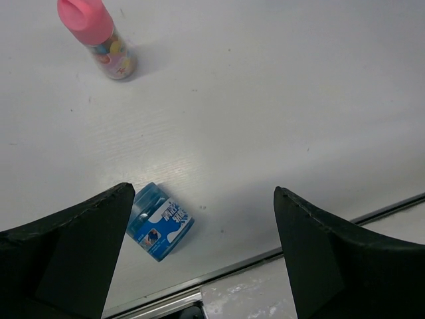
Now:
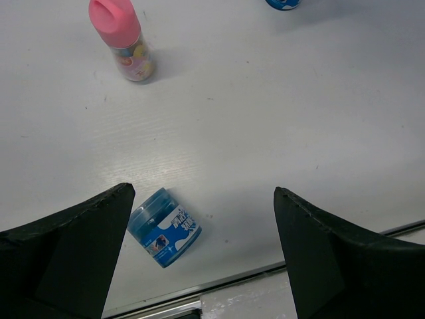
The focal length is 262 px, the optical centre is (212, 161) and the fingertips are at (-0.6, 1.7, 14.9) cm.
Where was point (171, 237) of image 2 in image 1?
[163, 230]
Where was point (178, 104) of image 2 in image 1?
[162, 98]
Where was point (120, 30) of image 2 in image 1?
[90, 26]
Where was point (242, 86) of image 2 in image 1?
[226, 75]
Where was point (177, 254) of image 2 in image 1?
[170, 246]
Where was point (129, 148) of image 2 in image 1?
[118, 146]
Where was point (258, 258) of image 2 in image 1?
[256, 245]
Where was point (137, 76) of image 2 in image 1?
[118, 74]
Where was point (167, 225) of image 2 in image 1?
[158, 218]
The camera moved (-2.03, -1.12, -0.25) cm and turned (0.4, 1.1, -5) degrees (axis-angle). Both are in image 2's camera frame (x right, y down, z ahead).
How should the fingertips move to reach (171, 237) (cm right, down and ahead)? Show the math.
In image 1: (163, 230)
Lens distortion: small
Without the rotation = (163, 230) rotated by (-0.4, -1.1, 5) degrees = (152, 227)
Disparity in x = 152 − 171 = -19 px
Pixels from centre = 152 − 212 = -60 px
Depth = (focal length × move right − pixels from centre × move ahead) ÷ disparity = (262 × (-2.03) − (-60) × (-0.25)) ÷ (-19) = (-531.86 − 15) ÷ (-19) = -546.86 ÷ (-19) = 28.8 cm
Right of the camera = (x − centre x) × depth ÷ focal length = (171 − 212) × 28.8 ÷ 262 = -4.5 cm
Down from the camera = (y − centre y) × depth ÷ focal length = (237 − 161) × 28.8 ÷ 262 = 8.4 cm
Offset = (right, down, depth) − fingertips = (-4.5, 8.4, 28.8) − (-0.6, 1.7, 14.9) = (-3.9, 6.7, 13.9) cm
Would the fingertips close on that exact spot? no
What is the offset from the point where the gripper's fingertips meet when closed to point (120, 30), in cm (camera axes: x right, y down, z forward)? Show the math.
In image 1: (90, 26)
Lens distortion: small
Without the rotation = (90, 26) rotated by (-0.4, -1.1, 5) degrees = (97, 17)
Disparity in x = 97 − 120 = -23 px
Pixels from centre = 97 − 212 = -115 px
Depth = (focal length × move right − pixels from centre × move ahead) ÷ disparity = (262 × (-2.03) − (-115) × (-0.25)) ÷ (-23) = (-531.86 − 28.75) ÷ (-23) = -560.61 ÷ (-23) = 24.4 cm
Right of the camera ≈ -8.7 cm
Down from the camera ≈ -12.4 cm
Offset = (right, down, depth) − fingertips = (-8.7, -12.4, 24.4) − (-0.6, 1.7, 14.9) = (-8.1, -14.1, 9.5) cm
Would the fingertips close on that exact spot? no
